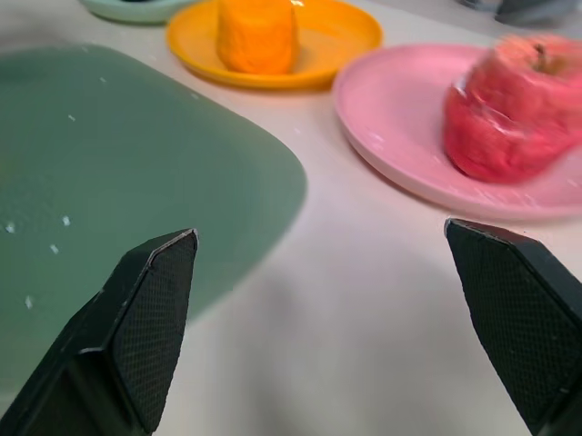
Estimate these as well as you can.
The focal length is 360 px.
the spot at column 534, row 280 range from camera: 0.066 metres
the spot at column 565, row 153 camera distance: 0.196 metres
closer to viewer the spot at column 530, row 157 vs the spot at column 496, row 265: the spot at column 496, row 265
